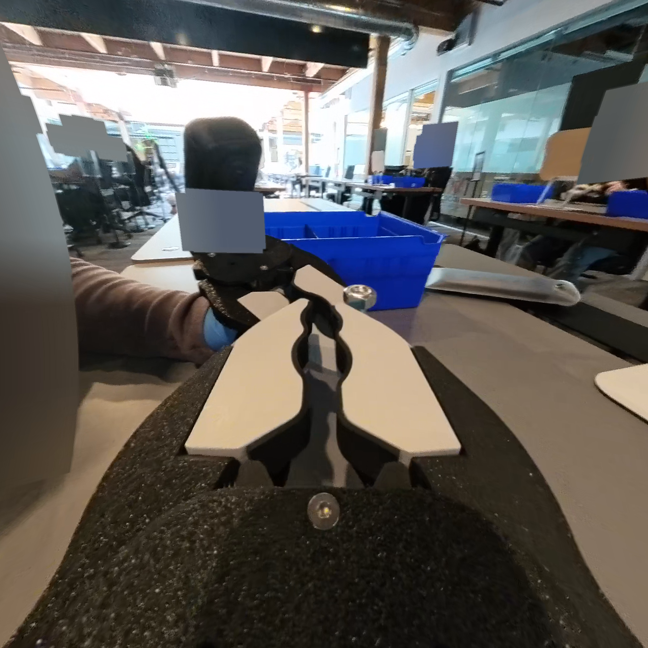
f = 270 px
Q1. the depth at the flat metal plate located at x=497, y=288, in cm? No need to be exact. Say it as you would aloud.
A1. Forty-one centimetres.

Q2. What depth does the camera see the nut located at x=359, y=297 at, in cm? No need to be exact. Say it as you would aloud.
A2. Fifteen centimetres.

Q3. which is nearer, the blue divided bin located at x=350, y=252 or pixel x=144, y=222
A3. The blue divided bin located at x=350, y=252.

Q4. Taking depth into account, what's the distance between the flat metal plate located at x=497, y=288 and pixel x=393, y=234, in cm? No need to be exact. Say it as you would aloud.
A4. Eighteen centimetres.

Q5. Camera distance of pixel x=622, y=16, in cm? No need to be exact. Say it as you would aloud.
A5. Two hundred seventy-five centimetres.

